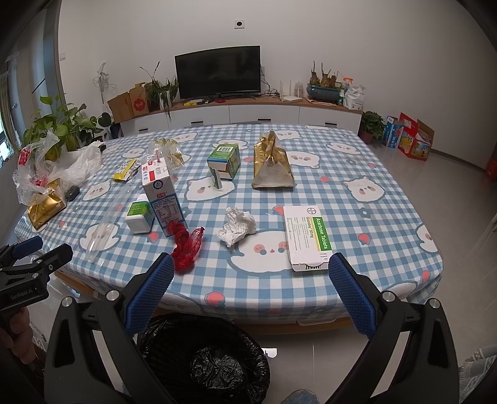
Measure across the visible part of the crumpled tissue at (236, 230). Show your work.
True span ~ 5.4 cm
Opposite edges: (230, 247), (244, 211)
Span in pixels = sqrt((244 - 230)**2 + (247 - 211)**2) = 39 px
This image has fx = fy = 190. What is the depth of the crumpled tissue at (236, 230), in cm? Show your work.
Depth = focal length * true span / span in pixels = 190 * 5.4 / 39 = 26.3 cm
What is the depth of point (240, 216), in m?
0.271
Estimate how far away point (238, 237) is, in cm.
26.8
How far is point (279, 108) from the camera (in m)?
1.396
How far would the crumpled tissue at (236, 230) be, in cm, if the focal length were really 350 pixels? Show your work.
Depth = focal length * true span / span in pixels = 350 * 5.4 / 39 = 48.5 cm
